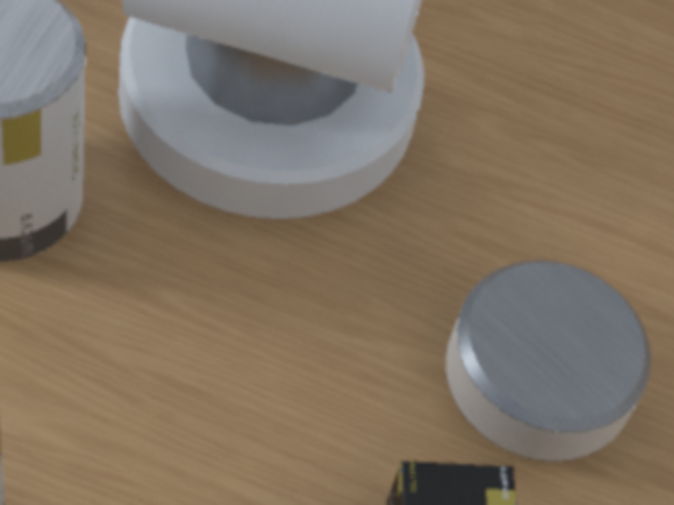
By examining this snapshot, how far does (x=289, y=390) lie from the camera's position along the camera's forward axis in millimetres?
696

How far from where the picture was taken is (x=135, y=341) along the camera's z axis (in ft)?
2.295

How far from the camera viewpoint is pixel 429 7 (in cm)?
83.3

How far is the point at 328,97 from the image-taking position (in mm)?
726

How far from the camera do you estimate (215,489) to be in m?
0.666

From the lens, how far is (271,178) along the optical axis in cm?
71.7

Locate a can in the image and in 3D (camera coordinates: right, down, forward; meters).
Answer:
(547,359), at (0.089, 0.045, 0.681)

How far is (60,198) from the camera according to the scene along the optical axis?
2.271 feet
